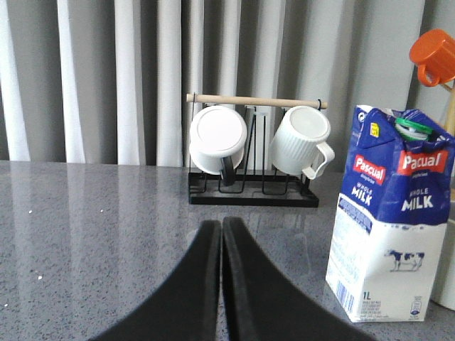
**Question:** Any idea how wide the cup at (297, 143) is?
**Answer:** 9.7 cm

